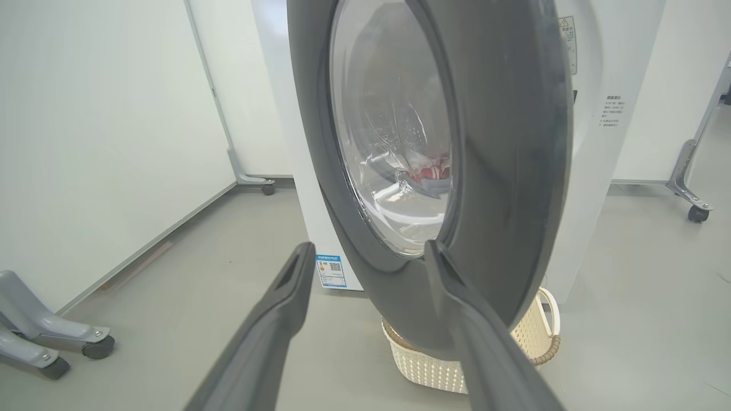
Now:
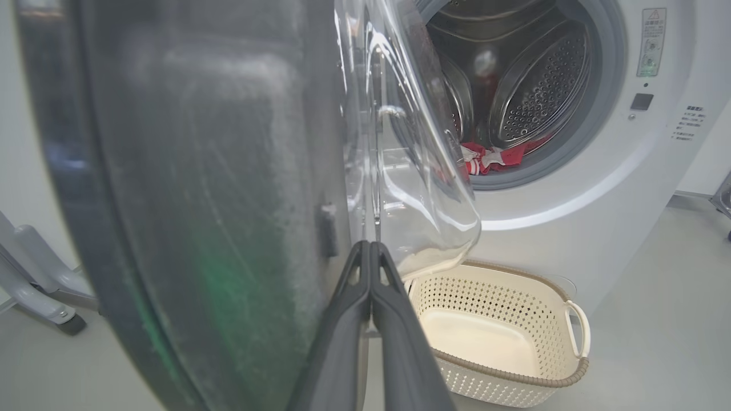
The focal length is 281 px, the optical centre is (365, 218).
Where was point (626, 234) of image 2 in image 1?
[579, 218]
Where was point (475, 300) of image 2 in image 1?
hidden
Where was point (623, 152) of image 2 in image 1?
hidden
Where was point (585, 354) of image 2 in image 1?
[556, 332]
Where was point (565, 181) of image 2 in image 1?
hidden
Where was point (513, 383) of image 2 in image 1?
hidden
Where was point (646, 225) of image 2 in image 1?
[595, 207]
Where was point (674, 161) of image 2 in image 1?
[606, 146]
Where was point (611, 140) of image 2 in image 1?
hidden
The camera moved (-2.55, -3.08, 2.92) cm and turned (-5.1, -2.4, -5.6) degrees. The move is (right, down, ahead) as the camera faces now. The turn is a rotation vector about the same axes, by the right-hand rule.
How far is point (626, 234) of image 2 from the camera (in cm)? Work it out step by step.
Same point in image 1: (579, 218)
Lens distortion: too large to triangulate
Estimated depth ≈ 44.3 cm
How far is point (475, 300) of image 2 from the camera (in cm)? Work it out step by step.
Same point in image 1: hidden, so can't triangulate
Estimated depth ≈ 59.9 cm
